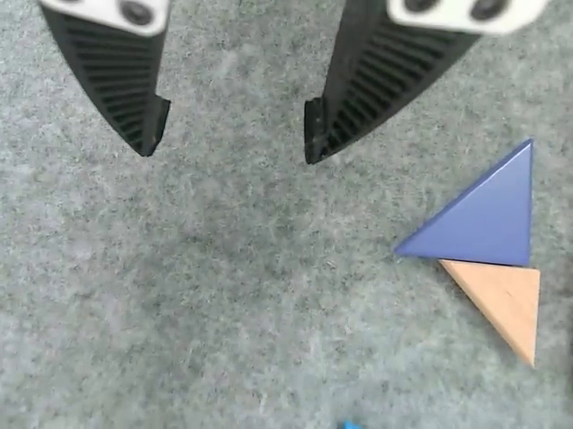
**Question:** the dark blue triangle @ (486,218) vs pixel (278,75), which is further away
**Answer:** Pixel (278,75).

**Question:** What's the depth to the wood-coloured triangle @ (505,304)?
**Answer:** 14.6 cm.

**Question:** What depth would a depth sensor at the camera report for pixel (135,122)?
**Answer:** 10.7 cm.

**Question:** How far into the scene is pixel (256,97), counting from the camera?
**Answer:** 17.6 cm.

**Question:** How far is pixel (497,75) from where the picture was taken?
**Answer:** 16.3 cm.

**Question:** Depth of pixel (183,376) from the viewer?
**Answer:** 16.8 cm.

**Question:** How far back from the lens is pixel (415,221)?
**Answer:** 16.1 cm.

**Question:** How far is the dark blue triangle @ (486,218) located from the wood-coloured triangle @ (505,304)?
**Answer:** 3.2 cm.

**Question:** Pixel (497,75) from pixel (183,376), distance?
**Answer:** 17.7 cm.

